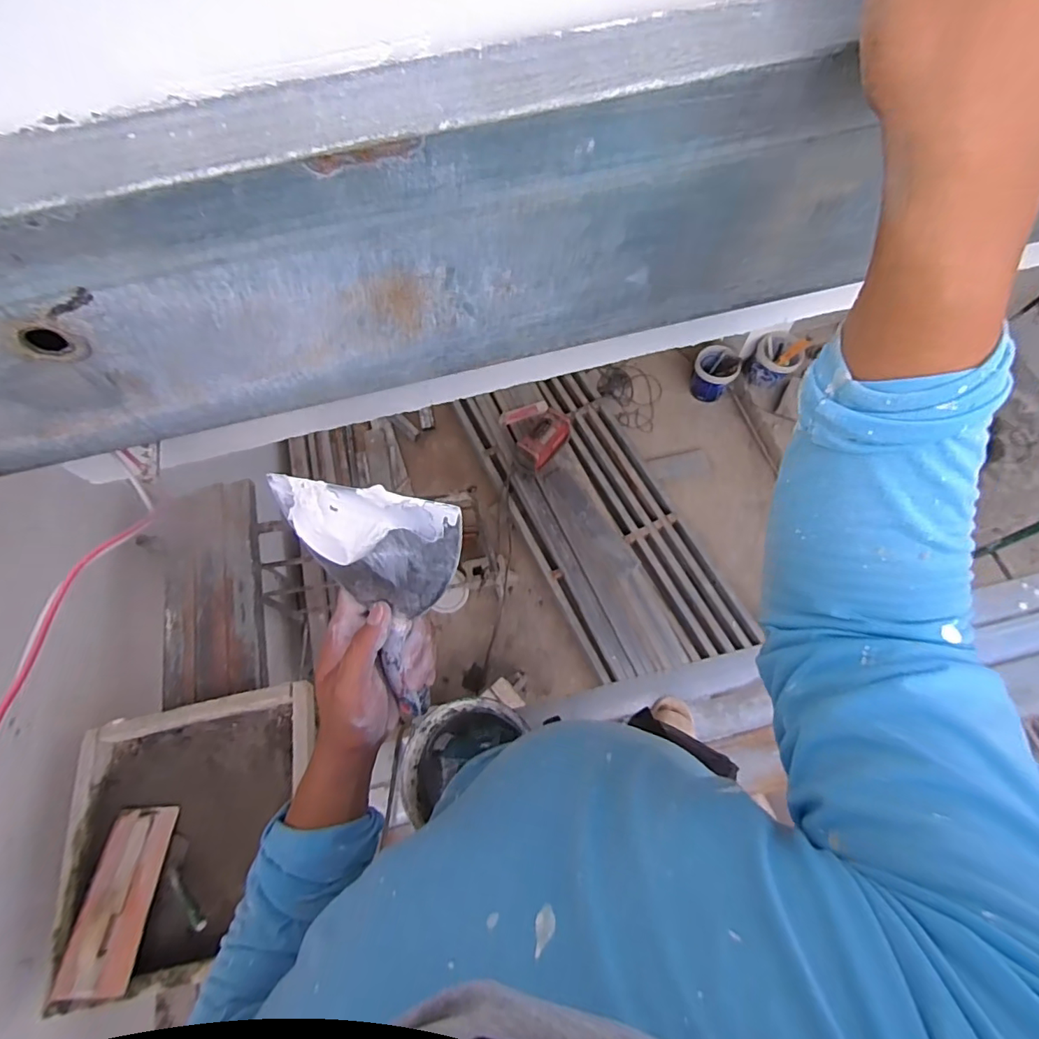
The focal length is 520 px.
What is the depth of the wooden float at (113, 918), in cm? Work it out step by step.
Edge pixels: (144, 808), (83, 1003)
True size ≈ 49.0 cm
Size in the image = √((144 - 83)² + (1003 - 808)²) = 204 px
Distance from the camera = focal length · true size / size in the image = 520 · 49.0 / 204 = 124.9 cm
